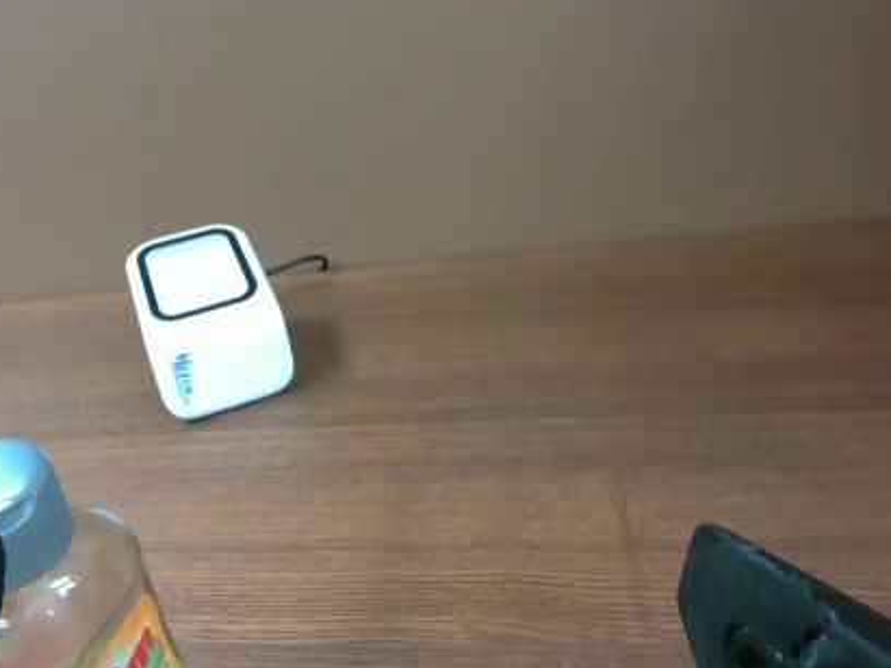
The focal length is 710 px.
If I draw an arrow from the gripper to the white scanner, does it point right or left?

left

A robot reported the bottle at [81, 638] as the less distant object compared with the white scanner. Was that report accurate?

yes

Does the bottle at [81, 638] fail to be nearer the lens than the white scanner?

no

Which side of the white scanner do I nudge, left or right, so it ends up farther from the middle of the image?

right

